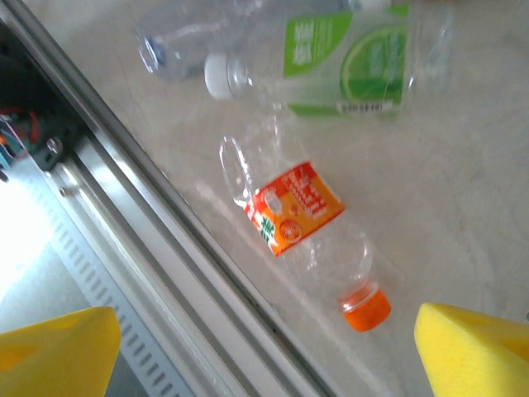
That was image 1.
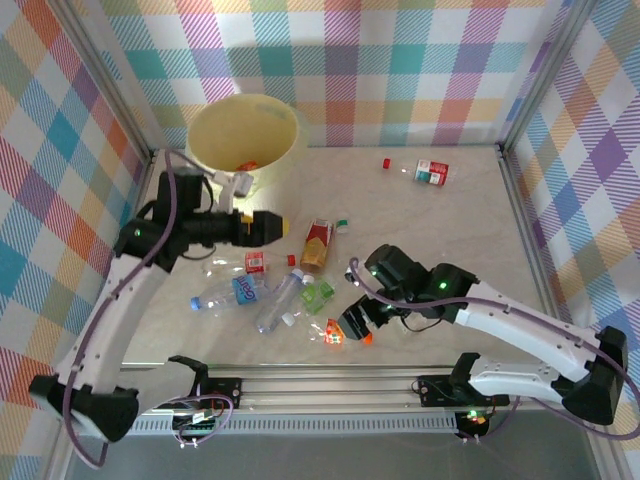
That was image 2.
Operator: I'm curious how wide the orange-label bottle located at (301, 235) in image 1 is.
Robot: 53 millimetres, roughly.
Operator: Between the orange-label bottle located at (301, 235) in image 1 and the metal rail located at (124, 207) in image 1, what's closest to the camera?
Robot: The nearer one is the orange-label bottle.
